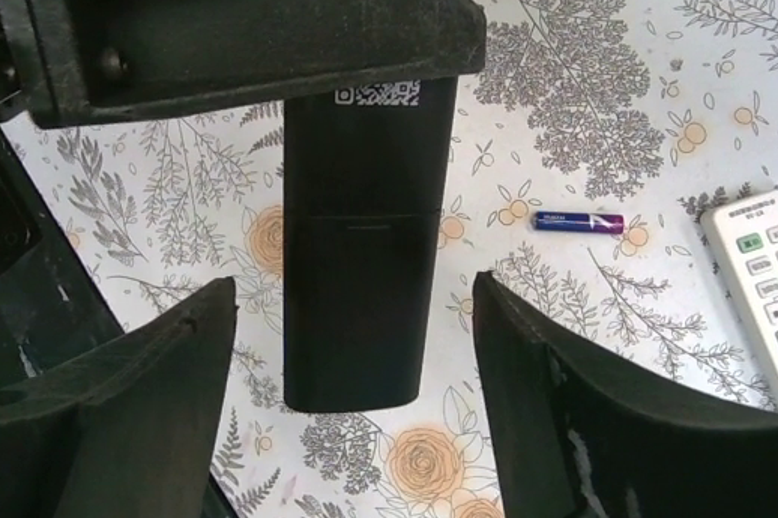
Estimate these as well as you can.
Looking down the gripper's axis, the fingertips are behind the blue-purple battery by 11.3 cm.
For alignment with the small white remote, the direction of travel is right.
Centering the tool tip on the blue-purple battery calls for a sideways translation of 9.8 cm to the right.
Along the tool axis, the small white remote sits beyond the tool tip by 8.0 cm.
